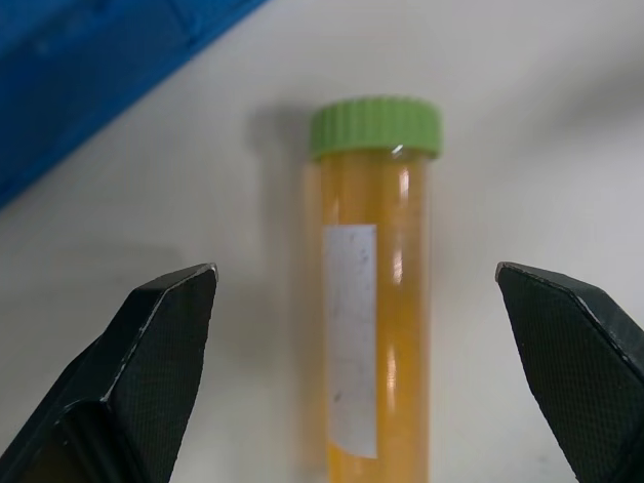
Input: is point x=542, y=397 closer than 18 centimetres to the camera
Output: yep
Input: Range to point x=545, y=384, in centimeters? Just the number.
Output: 8.0
Input: For point x=523, y=332 and point x=233, y=227, which is farther from the camera?
Output: point x=233, y=227
